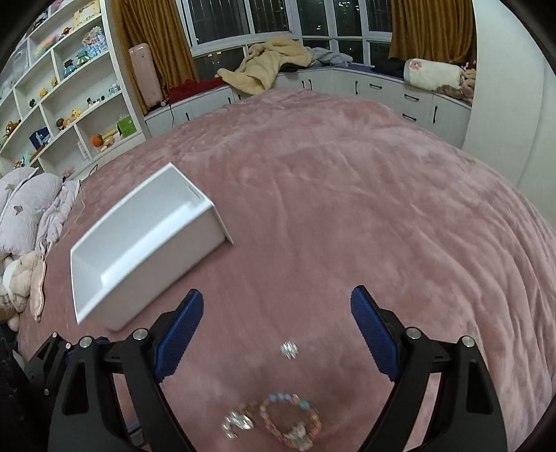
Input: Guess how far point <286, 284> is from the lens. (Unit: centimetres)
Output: approx. 29.9 cm
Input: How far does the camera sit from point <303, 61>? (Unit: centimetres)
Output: approx. 150.5 cm
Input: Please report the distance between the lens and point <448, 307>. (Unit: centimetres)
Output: approx. 21.8 cm
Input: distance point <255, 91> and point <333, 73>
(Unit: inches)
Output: approx. 35.4 in
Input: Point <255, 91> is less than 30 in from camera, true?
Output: no
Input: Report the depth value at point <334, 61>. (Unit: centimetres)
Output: approx. 153.5 cm
